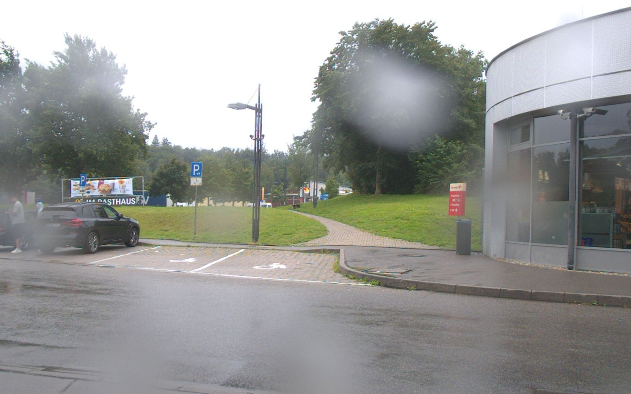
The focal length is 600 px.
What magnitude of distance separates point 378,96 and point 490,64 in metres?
28.6

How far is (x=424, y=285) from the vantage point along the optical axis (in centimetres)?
1114

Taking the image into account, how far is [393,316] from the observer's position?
849 centimetres

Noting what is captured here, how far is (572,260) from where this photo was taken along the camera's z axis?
13.9 metres

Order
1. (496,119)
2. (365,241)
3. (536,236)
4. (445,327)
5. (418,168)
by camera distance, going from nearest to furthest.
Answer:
(445,327) → (536,236) → (496,119) → (365,241) → (418,168)

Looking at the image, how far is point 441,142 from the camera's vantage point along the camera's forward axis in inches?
1614

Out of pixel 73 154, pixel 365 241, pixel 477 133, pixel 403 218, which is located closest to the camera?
pixel 365 241

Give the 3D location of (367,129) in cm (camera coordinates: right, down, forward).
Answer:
(394, -489, 4582)

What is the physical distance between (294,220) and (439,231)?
6.63 metres

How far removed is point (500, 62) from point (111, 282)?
11.6 m

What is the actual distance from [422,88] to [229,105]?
2191 cm

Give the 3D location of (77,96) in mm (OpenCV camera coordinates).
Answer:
(-20135, -8141, 50585)

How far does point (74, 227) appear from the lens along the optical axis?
1931cm

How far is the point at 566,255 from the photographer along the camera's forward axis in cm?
1435

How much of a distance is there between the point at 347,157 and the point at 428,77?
916 cm

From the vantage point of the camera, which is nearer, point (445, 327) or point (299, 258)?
point (445, 327)

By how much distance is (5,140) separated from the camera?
5057cm

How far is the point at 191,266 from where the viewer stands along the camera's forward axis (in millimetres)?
15918

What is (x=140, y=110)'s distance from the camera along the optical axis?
54.0 meters

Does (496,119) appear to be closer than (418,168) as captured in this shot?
Yes

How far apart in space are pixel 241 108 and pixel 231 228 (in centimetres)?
685

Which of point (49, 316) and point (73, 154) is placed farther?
point (73, 154)

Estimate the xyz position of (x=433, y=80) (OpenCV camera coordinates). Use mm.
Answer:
(8256, -7776, 42124)
